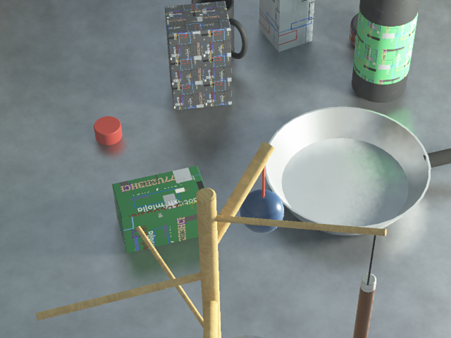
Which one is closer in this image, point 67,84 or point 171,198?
point 171,198

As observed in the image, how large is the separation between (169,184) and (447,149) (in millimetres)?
410

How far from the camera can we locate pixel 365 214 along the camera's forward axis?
4.696 ft

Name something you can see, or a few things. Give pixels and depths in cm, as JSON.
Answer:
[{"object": "cylinder", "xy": [108, 130], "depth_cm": 152.6}, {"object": "pan", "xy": [349, 167], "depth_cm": 149.3}]

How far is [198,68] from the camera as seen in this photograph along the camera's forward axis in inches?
60.27

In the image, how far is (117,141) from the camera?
154.1 centimetres

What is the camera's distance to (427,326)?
1306 mm

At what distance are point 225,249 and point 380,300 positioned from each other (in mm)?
224

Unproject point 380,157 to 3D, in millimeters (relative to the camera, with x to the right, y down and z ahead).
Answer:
(234, -18, 1507)

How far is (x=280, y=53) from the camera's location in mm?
1679

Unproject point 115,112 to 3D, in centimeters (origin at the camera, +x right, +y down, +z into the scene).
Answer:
(-17.4, -9.0, 158.8)

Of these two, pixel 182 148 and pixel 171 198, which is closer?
pixel 171 198

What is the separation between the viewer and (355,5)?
5.780 ft

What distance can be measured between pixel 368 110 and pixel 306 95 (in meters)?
0.13

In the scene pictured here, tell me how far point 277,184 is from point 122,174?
0.766 feet

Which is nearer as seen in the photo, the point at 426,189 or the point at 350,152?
the point at 426,189

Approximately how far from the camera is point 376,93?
5.181ft

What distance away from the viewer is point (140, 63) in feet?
5.47
